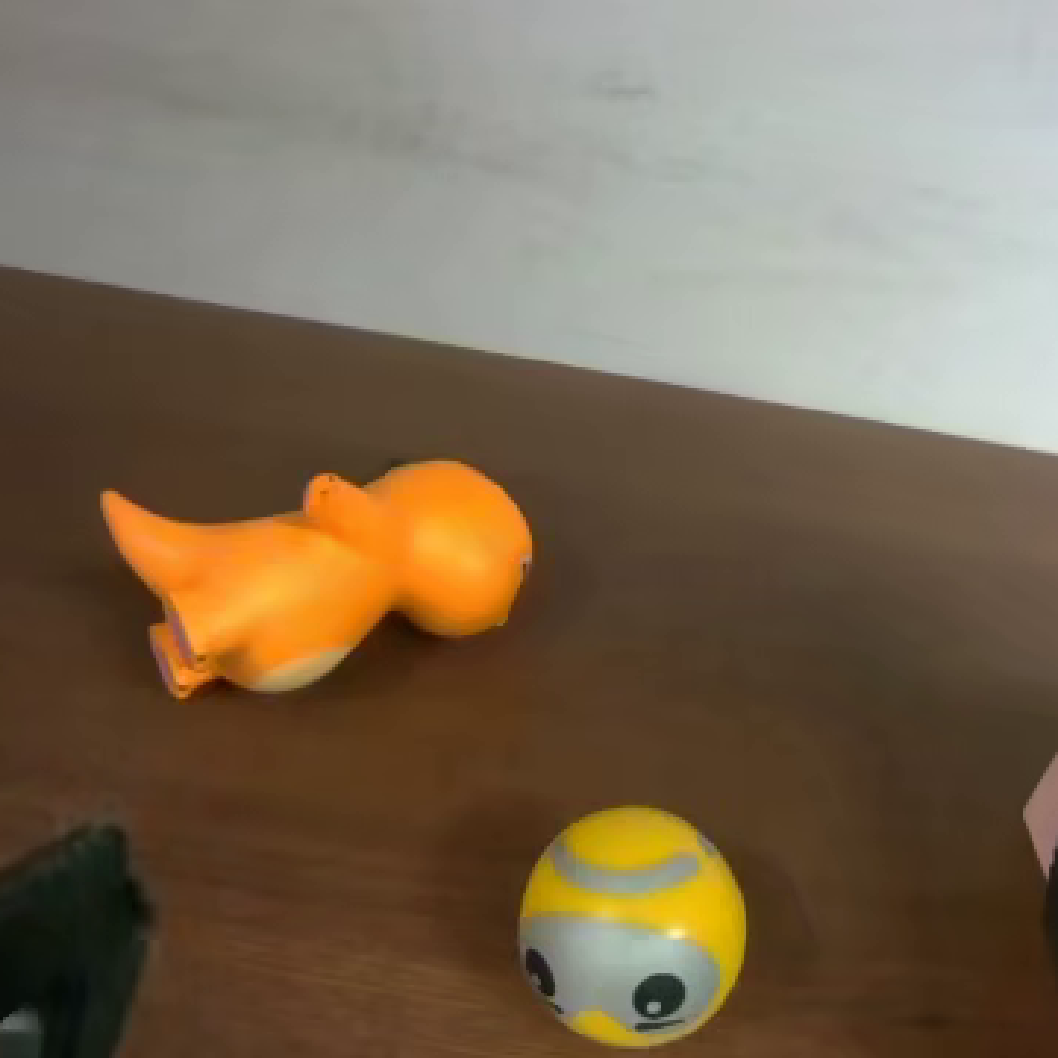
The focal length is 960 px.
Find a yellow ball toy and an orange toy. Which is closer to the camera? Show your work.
Yellow ball toy: at (633, 924), depth: about 22.5 cm
Orange toy: at (280, 586), depth: about 30.6 cm
Comparison: 22.5 < 30.6
Answer: yellow ball toy
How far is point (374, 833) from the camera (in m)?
0.294
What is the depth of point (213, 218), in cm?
60.1
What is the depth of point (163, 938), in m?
0.254
